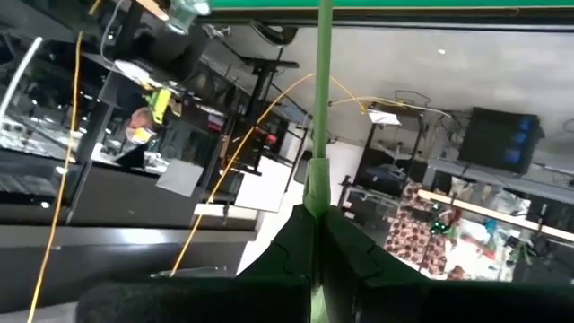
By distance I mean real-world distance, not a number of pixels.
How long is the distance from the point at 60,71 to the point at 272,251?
138.39 inches

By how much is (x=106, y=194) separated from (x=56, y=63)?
1.35 meters

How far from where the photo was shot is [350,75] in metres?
2.69

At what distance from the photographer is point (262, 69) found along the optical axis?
3043 millimetres

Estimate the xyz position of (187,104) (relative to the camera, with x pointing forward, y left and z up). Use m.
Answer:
(2.290, 0.806, 0.474)

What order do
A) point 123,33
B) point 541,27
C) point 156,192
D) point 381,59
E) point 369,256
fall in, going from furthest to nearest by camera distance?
point 156,192 > point 381,59 > point 123,33 > point 541,27 > point 369,256

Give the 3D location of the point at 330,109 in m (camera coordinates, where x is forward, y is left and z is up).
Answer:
(3.837, -0.540, 0.719)

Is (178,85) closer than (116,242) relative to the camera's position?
Yes

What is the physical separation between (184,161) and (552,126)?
3.83 metres

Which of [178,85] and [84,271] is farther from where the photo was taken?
[84,271]

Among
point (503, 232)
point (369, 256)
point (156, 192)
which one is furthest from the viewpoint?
point (156, 192)

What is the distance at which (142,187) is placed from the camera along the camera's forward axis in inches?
134.21

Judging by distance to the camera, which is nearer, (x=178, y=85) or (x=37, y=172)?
(x=178, y=85)

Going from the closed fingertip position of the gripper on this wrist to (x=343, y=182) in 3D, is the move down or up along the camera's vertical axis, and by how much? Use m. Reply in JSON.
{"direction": "down", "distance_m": 0.169}

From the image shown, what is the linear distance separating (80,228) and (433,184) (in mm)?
3591

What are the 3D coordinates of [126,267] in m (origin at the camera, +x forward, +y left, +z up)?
(3.503, 1.984, -1.261)

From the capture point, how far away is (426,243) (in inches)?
119.09

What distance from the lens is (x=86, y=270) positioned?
313.8 cm

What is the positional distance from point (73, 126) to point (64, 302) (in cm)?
187.3

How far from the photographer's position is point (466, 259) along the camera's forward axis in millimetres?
2834

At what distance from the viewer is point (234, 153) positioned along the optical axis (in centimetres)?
232.9

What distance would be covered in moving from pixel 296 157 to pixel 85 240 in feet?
11.24

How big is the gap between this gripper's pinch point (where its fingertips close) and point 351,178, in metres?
3.06

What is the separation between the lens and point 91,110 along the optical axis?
2.93 meters

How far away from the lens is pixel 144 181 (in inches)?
134.60

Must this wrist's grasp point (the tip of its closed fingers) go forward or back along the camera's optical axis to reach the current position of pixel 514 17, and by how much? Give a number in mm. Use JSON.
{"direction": "forward", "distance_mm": 216}

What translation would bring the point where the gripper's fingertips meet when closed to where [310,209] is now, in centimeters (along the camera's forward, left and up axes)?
(-1.5, 0.3, 0.4)
